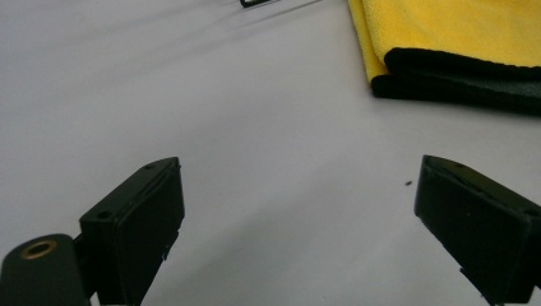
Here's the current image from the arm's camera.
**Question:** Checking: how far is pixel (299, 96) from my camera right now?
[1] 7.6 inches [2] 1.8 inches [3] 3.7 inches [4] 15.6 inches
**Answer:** 1

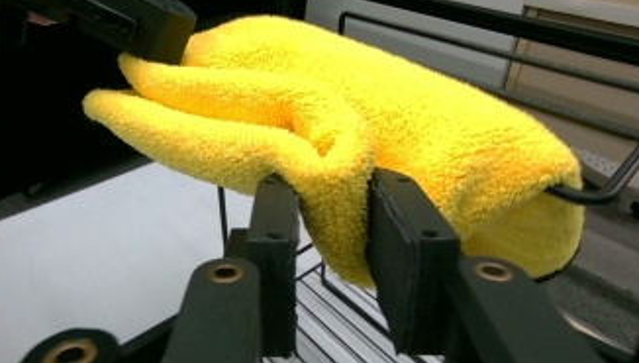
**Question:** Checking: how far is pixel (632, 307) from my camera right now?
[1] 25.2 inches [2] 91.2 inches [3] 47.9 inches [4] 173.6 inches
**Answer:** 3

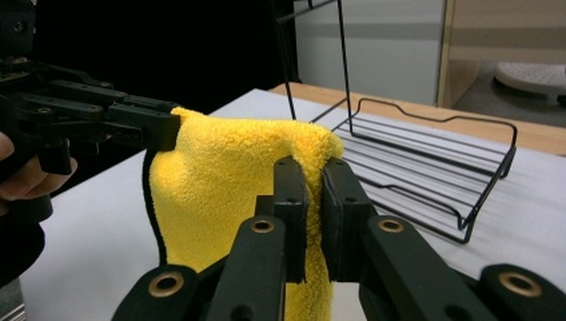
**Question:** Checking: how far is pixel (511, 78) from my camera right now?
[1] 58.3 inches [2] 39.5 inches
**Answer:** 1

